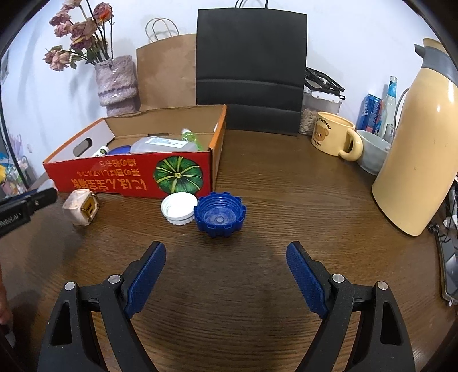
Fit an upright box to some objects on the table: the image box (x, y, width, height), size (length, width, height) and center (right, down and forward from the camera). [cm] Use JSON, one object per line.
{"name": "blue plastic cap", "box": [194, 192, 52, 46], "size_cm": [5.1, 4.7, 2.2], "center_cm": [-0.9, 3.3, 17.9]}

